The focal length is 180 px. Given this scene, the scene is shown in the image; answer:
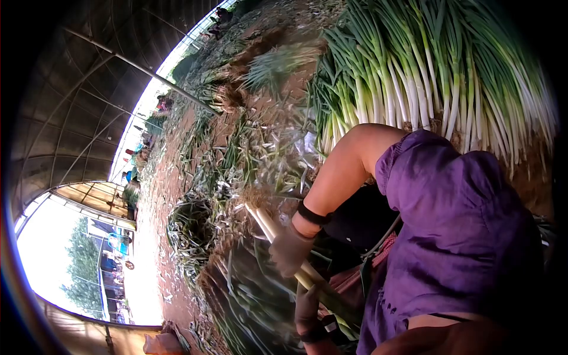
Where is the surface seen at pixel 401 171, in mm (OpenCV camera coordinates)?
(130, -9, 179)

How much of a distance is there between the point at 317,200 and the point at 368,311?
0.961ft

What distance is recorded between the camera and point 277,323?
0.547 metres

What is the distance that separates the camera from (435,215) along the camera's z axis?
0.128 meters

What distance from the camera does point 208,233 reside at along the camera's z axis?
1.870 m

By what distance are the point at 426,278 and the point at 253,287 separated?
730 millimetres

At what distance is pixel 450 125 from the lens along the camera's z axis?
497mm

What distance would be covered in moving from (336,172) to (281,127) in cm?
146.2

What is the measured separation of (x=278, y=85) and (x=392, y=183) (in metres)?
2.118

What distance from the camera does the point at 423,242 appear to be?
0.586ft

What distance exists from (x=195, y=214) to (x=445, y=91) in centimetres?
252.8

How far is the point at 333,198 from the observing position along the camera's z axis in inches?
12.39

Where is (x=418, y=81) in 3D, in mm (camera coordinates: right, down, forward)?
(517, -386, 505)

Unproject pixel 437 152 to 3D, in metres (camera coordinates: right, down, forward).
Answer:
(0.160, -0.028, 0.145)

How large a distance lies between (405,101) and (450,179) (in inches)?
26.63

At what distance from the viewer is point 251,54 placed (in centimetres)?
243.7

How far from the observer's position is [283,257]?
381mm

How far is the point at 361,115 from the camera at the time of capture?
0.790m
